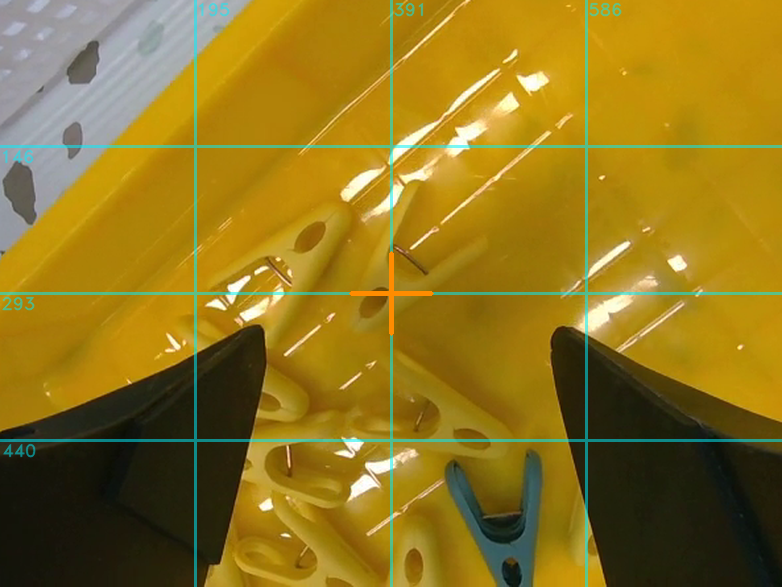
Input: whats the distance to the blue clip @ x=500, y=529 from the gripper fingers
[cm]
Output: 9.2
